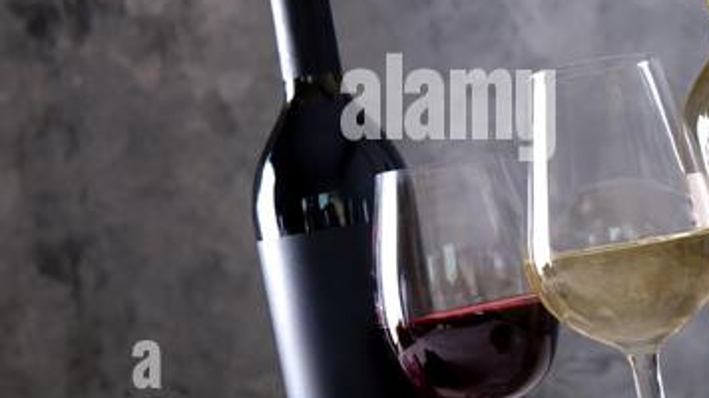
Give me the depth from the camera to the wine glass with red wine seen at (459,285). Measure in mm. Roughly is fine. 990 mm.
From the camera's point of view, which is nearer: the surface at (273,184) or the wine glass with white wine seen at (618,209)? The wine glass with white wine seen at (618,209).
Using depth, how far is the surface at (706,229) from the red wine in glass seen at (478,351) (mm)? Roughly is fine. 133 mm.
